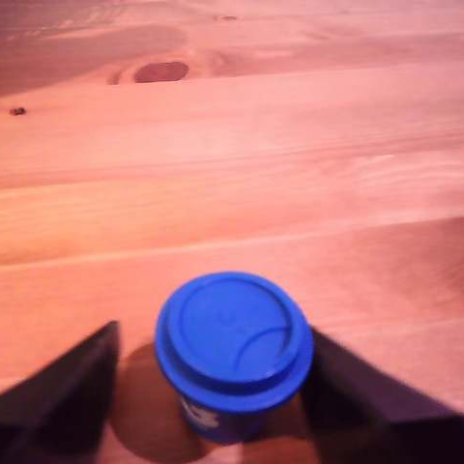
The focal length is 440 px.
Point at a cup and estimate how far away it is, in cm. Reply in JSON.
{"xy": [234, 343], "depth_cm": 9.5}
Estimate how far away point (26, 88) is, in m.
0.27
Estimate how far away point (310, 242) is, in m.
0.17
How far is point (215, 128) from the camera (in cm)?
23.3
